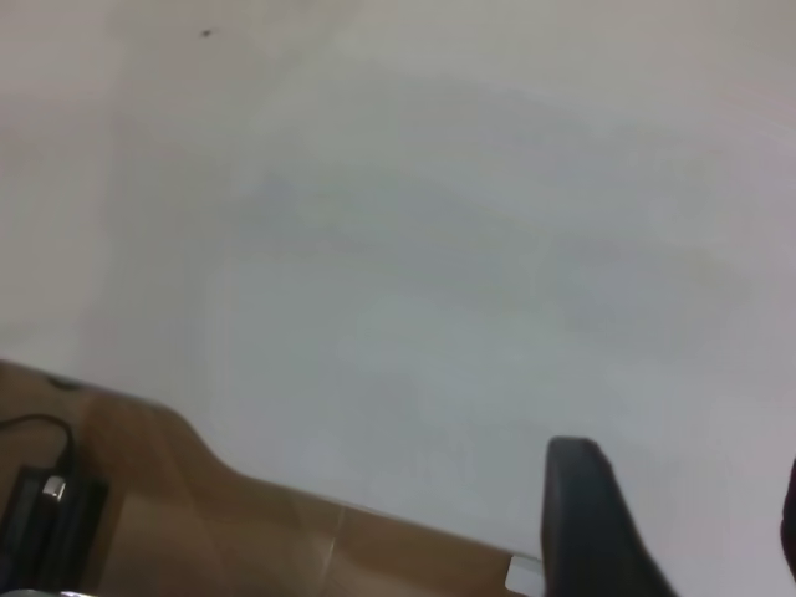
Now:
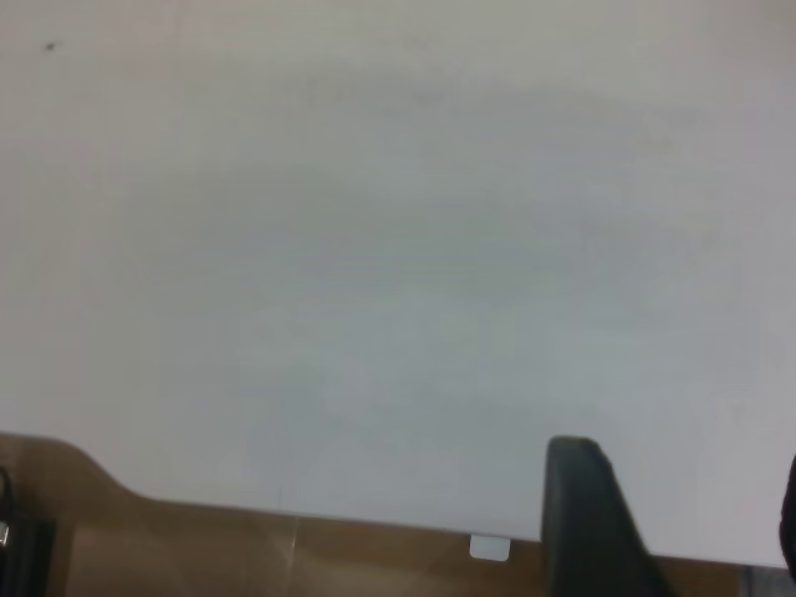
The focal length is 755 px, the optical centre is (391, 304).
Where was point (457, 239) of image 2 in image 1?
[572, 270]
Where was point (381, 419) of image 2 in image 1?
[474, 436]
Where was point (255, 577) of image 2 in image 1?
[290, 573]
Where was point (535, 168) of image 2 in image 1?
[660, 210]
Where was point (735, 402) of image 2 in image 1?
out of view
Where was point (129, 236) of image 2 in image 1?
[256, 223]
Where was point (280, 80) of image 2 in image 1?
[418, 92]
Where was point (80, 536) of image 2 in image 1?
[130, 503]
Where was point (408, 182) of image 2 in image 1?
[530, 207]
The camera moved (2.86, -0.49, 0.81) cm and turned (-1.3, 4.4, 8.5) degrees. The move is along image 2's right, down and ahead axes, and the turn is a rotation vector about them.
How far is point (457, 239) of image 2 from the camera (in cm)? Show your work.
In image 1: (572, 270)
Lens distortion: small
With the camera's turn undone = (572, 270) rotated by (1.3, -4.4, -8.5) degrees = (504, 232)
Shift in x = 504 − 457 = 47 px
Pixels from centre = 504 − 391 = 113 px
Depth = (focal length × move right − pixels from centre × move ahead) / shift = (755 × 2.86 − 113 × 0.81) / 47 = (2159.3 − 91.53) / 47 = 2067.77 / 47 = 44.0 cm
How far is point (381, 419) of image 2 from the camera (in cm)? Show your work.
In image 1: (474, 436)
Lens distortion: small
With the camera's turn undone = (474, 436) rotated by (1.3, -4.4, -8.5) degrees = (433, 408)
Shift in x = 433 − 381 = 52 px
Pixels from centre = 433 − 391 = 42 px
Depth = (focal length × move right − pixels from centre × move ahead) / shift = (755 × 2.86 − 42 × 0.81) / 52 = (2159.3 − 34.02) / 52 = 2125.28 / 52 = 40.9 cm
